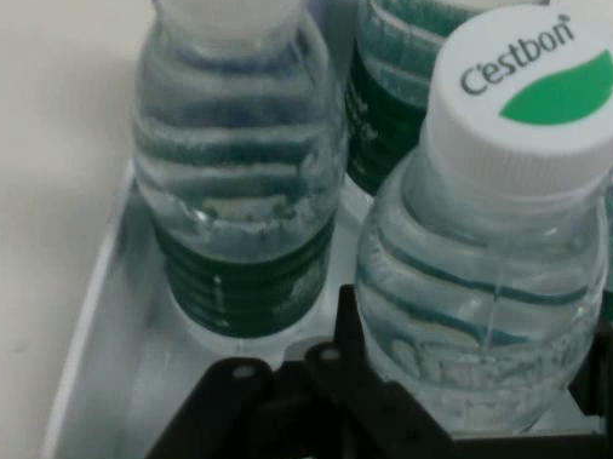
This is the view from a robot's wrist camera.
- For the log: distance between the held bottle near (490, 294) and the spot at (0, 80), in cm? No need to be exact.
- about 30cm
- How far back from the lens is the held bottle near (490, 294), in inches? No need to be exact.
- about 6in
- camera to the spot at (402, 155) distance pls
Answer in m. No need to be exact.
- about 0.27m
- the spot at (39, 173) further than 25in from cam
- no
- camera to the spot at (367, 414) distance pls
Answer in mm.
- about 117mm
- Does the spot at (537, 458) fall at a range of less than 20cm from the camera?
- yes
